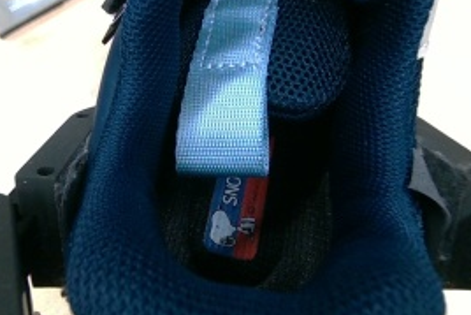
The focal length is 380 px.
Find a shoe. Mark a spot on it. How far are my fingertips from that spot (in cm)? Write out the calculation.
Where the fingertips would meet: pixel (241, 136), depth ≈ 11.4 cm
Shoe: pixel (248, 220), depth ≈ 7.3 cm
Forward = object depth − fingertip depth = 7.3 − 11.4 = -4.1 cm
Right of the fingertips ≈ -0.2 cm
Down from the fingertips ≈ 1.4 cm
Total distance = √(forward² + right² + down²) = √((-4.1)² + (-0.2)² + 1.4²) = 4.3 cm
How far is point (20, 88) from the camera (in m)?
0.175
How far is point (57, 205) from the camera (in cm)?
6.9
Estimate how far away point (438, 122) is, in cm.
16.2
